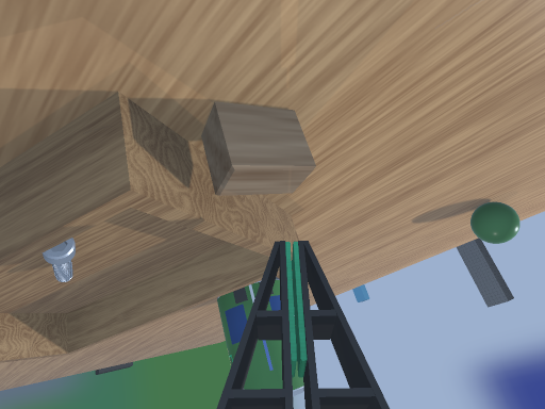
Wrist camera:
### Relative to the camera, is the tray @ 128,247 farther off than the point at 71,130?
Yep.

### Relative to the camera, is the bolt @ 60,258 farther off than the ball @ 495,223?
Nope.

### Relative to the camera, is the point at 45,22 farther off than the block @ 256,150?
Nope.

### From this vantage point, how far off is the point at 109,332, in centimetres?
It's roughly 23.8 centimetres from the lens.

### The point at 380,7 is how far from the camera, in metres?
Roughly 0.094 metres.

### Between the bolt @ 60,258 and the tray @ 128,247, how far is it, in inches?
Somewhere around 1.6 inches.

